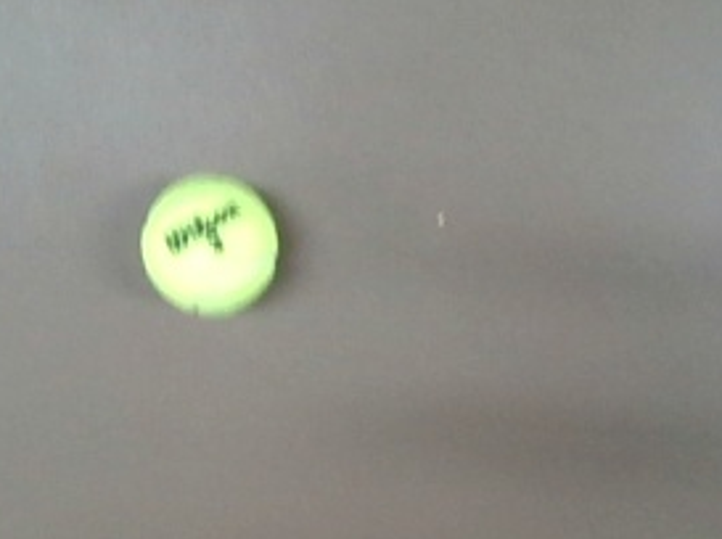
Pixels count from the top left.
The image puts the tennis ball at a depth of 497 millimeters.
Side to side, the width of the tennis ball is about 66 millimeters.
